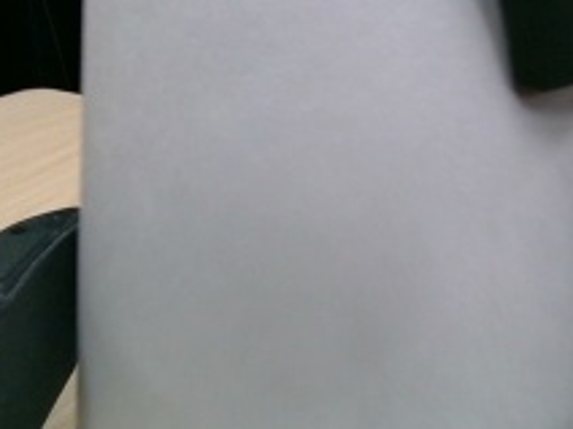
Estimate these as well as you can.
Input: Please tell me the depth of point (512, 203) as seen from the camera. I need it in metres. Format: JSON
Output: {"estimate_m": 0.061}
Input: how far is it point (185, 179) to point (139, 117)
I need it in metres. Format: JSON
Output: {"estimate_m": 0.009}
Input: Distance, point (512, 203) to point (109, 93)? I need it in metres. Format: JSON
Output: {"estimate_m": 0.046}
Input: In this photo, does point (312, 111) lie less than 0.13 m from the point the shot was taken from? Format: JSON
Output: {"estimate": true}
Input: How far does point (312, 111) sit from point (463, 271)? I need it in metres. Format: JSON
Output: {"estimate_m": 0.023}
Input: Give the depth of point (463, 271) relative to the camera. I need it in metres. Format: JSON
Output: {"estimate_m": 0.061}
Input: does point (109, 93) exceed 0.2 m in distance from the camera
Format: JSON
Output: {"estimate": false}
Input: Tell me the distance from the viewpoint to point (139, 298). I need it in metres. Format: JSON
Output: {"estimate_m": 0.067}
